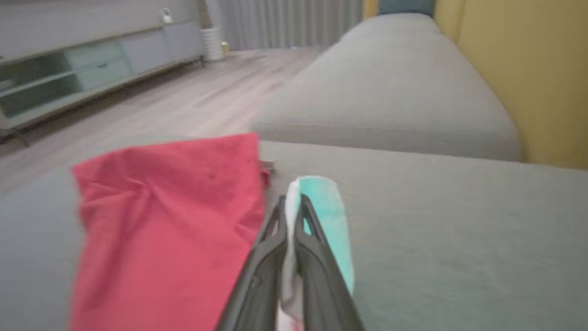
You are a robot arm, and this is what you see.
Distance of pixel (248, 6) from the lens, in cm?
Maybe 354.2 cm.
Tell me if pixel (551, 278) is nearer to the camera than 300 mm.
yes
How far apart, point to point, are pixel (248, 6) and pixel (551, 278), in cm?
It's about 412.0 cm.
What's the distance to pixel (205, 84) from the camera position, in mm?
Depth: 2325 mm.
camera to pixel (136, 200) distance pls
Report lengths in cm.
It's about 21.6 cm away.
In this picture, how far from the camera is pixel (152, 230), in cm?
About 18.9 cm.
